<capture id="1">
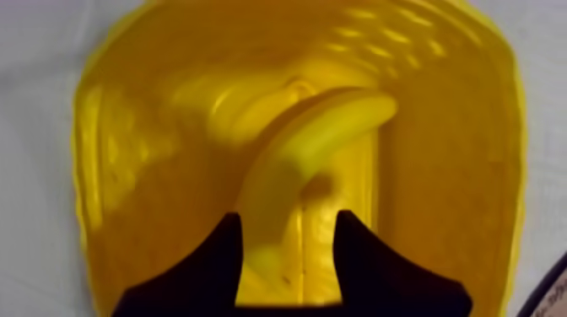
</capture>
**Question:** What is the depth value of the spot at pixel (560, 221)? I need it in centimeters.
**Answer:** 22.6 cm

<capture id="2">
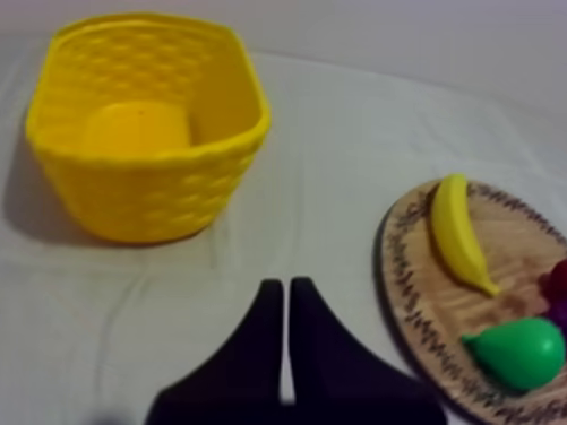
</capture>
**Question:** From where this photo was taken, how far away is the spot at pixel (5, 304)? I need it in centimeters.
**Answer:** 29.6 cm

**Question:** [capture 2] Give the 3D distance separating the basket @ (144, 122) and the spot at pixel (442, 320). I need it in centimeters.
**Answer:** 37.4 cm

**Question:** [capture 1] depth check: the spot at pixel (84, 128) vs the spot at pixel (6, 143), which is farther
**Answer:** the spot at pixel (6, 143)

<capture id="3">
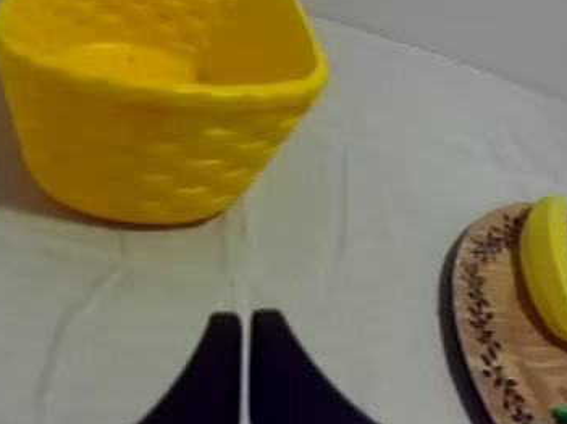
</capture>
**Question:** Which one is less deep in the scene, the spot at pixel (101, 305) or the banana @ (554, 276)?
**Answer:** the spot at pixel (101, 305)

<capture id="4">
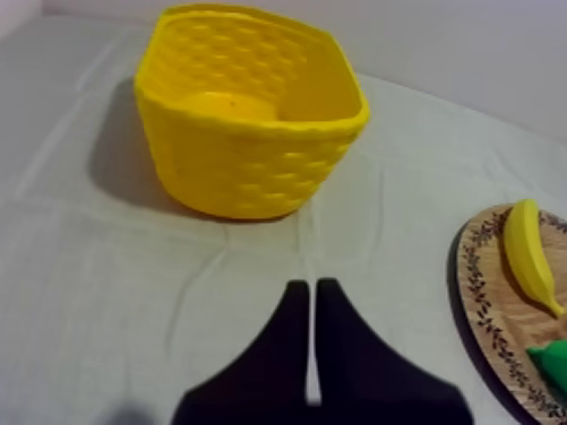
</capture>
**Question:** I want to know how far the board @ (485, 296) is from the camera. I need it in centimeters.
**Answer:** 38.0 cm

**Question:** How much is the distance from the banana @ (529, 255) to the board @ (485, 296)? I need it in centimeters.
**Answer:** 7.0 cm

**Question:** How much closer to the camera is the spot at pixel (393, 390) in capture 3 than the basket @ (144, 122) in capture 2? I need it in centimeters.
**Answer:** 11.2 cm

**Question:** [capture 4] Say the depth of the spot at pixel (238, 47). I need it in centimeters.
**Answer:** 47.4 cm

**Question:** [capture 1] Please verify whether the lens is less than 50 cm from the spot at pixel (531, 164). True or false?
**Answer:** true

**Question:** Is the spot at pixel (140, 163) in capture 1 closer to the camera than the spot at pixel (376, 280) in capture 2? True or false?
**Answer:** true

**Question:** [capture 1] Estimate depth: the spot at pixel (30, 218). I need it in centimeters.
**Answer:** 23.4 cm

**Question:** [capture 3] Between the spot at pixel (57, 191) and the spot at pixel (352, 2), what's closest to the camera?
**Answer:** the spot at pixel (57, 191)

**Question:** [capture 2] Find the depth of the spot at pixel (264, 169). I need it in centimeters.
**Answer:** 48.2 cm

